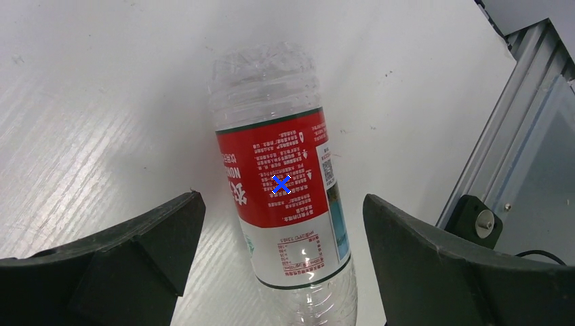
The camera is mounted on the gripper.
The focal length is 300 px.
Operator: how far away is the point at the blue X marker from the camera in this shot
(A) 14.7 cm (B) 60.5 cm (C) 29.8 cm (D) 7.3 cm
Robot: (A) 14.7 cm
